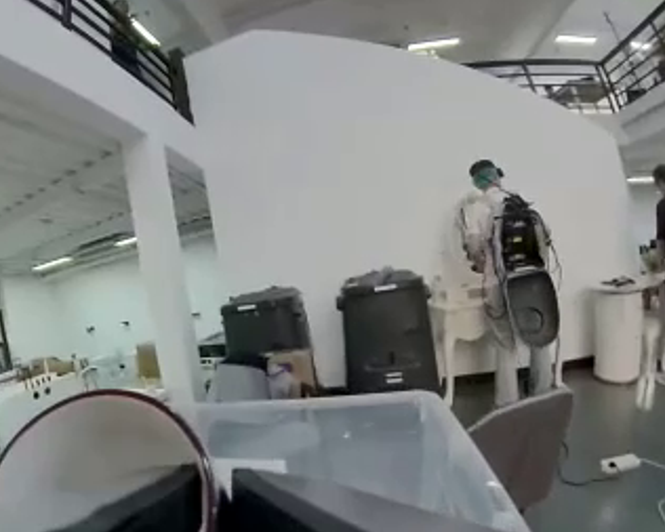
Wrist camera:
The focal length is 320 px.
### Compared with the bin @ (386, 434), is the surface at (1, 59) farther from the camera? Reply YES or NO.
YES

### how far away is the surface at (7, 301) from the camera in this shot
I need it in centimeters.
366.6 cm

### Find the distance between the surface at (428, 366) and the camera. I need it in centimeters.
206.6 cm

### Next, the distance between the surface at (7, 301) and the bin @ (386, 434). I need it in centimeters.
657.3 cm

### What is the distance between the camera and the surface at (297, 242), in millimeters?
2804 mm

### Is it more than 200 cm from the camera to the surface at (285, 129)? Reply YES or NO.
YES

